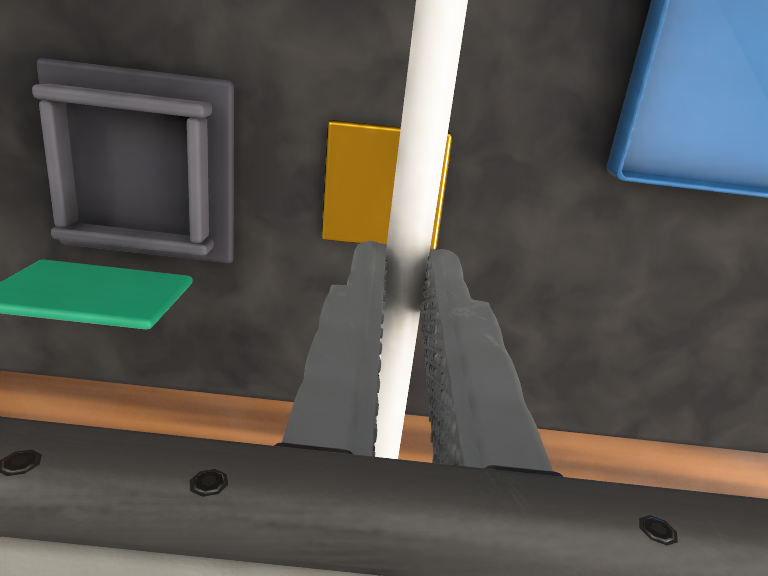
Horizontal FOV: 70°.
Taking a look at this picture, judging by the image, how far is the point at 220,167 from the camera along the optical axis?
0.35m

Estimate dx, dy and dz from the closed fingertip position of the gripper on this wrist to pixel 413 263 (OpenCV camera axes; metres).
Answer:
(0.003, -0.004, -0.013)

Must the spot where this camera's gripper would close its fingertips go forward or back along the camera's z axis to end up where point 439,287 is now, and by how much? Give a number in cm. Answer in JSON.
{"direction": "back", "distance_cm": 3.9}

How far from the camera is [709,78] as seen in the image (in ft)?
1.09

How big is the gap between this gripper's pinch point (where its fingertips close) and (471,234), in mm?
180

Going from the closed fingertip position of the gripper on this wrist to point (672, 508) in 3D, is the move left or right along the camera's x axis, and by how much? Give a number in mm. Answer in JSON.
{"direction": "right", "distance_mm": 32}

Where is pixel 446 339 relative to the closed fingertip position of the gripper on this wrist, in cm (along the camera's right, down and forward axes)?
(0.8, 1.8, -7.0)

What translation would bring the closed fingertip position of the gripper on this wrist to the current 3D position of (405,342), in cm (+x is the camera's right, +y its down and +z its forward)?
(0.1, 2.6, 0.0)

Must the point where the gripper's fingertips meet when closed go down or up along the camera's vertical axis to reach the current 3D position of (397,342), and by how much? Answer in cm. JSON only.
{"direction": "down", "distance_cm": 2.6}

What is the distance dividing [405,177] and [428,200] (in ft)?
0.04

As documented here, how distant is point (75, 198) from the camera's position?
1.161ft

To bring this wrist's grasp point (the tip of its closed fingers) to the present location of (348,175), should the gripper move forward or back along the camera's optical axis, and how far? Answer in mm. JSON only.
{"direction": "forward", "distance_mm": 149}

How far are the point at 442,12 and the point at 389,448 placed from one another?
0.16 m

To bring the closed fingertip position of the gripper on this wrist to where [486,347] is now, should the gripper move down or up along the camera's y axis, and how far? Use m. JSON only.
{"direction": "down", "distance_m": 0.020}

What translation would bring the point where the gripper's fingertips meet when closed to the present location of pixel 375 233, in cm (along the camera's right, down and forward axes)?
(-1.3, -3.2, 16.4)

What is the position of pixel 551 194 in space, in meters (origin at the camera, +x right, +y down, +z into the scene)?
(0.112, -0.062, 0.364)

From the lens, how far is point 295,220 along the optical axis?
376mm

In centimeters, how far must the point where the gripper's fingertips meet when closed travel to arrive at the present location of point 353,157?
16.7

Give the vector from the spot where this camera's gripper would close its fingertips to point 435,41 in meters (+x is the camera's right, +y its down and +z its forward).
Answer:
(0.008, -0.070, -0.041)
